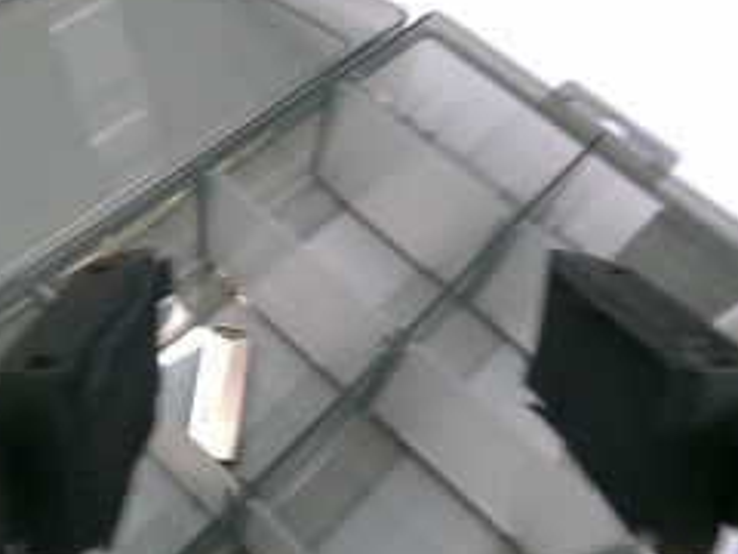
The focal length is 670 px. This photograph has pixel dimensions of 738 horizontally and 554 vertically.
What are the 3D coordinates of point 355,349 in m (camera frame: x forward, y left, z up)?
(0.165, 0.004, -0.018)

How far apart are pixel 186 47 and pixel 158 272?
0.165m

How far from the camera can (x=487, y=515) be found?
0.574 ft

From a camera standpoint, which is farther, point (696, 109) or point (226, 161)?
point (696, 109)

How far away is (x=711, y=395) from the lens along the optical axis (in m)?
0.076

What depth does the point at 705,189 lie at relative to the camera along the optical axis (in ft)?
0.851

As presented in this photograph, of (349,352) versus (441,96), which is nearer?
(349,352)

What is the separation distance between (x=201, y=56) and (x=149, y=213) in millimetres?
96

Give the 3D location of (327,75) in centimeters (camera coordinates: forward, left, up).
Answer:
(20.0, 1.3, 6.0)

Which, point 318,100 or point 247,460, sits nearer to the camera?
point 247,460

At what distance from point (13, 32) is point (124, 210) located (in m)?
0.116

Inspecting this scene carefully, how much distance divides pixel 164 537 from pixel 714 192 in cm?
22.5

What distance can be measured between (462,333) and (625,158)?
2.75 inches

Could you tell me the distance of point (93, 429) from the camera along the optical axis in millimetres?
69

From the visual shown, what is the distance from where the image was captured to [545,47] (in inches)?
11.17

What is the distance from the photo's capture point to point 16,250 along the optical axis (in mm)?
178

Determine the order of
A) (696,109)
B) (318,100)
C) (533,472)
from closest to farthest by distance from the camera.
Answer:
(533,472), (318,100), (696,109)

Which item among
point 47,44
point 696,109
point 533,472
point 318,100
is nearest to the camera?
point 533,472

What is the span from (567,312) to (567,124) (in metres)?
0.126

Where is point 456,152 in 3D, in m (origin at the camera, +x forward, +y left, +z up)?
(0.239, -0.030, 0.043)

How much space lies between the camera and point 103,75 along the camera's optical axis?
22.1cm

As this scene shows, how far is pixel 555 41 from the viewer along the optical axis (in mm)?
288

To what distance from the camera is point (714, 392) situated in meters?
0.076
